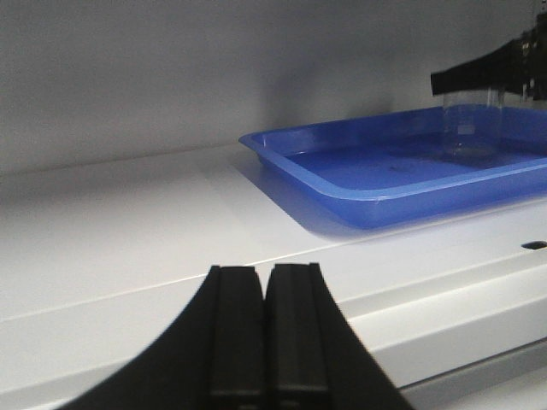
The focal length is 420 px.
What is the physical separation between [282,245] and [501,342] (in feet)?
0.410

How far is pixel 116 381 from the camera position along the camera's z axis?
6.6 cm

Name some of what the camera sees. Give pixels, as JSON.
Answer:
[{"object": "beaker", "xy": [472, 126]}]

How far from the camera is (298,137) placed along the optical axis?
1.613 ft

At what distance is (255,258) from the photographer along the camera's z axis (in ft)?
0.828

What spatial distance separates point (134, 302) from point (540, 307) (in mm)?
198

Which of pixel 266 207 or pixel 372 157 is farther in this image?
pixel 372 157

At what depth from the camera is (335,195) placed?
0.861 feet

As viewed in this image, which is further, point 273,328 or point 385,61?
point 385,61

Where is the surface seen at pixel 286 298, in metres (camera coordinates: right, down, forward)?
(0.005, 0.025, 0.094)

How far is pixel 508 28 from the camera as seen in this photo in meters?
0.689

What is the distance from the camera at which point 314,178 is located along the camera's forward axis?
296 mm

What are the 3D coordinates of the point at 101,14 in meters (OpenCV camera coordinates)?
(-0.193, -0.204, 0.504)

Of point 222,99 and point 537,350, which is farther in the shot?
point 222,99

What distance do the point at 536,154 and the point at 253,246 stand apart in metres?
0.315

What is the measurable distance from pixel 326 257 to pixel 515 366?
0.349 feet

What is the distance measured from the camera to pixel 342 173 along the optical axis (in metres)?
0.403

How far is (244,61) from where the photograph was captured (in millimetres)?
572
